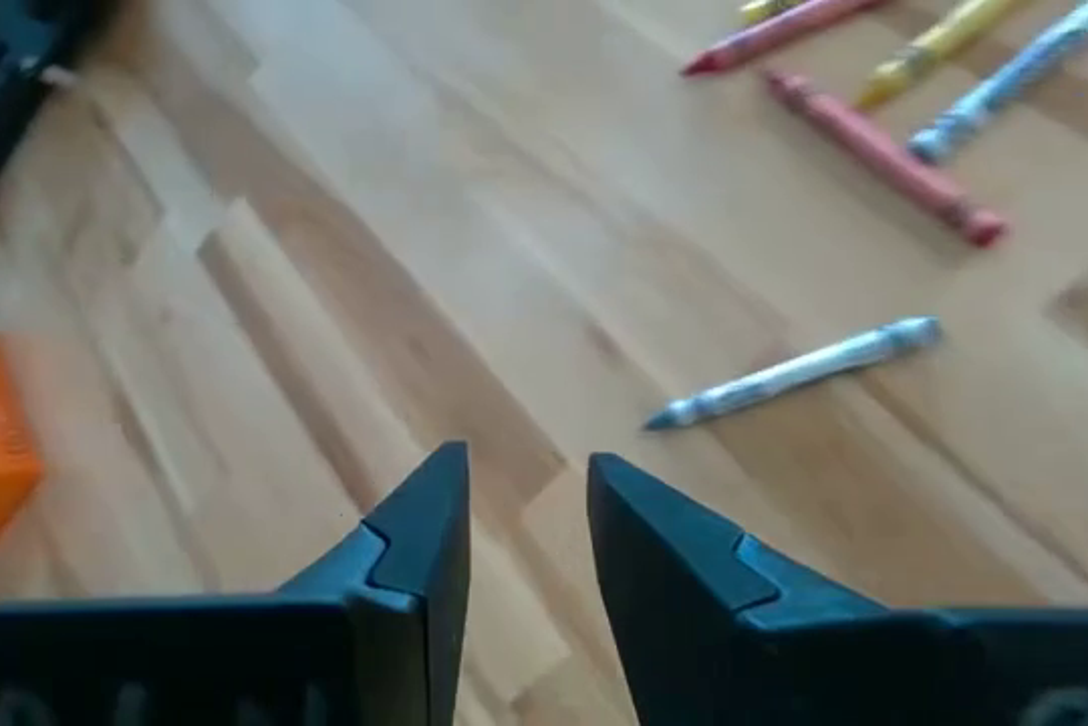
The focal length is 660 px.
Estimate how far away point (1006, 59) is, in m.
0.194
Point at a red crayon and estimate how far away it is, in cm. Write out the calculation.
Position in the image: (917, 180)
Edges: (768, 71), (996, 237)
Size in the image = sqrt((996 - 768)**2 + (237 - 71)**2) = 282 px
True size ~ 8.9 cm
Distance from the camera = focal length * true size / size in the image = 660 * 8.9 / 282 = 20.8 cm
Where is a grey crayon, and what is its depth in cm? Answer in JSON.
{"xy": [911, 333], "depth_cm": 19.2}
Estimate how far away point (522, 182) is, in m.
0.268
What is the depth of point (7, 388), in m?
0.426
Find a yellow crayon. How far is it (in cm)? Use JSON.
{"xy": [899, 67], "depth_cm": 20.4}
